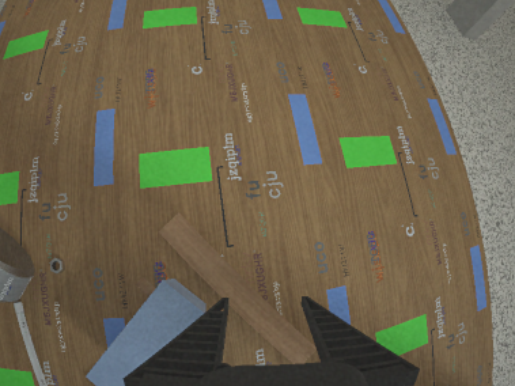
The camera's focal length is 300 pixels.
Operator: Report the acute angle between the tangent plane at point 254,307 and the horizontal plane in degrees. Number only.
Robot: 0
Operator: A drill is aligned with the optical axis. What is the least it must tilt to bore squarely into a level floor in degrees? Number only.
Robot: 18
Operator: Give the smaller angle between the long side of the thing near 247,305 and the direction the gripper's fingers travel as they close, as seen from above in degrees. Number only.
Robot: 45
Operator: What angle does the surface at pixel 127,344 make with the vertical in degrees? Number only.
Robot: 90
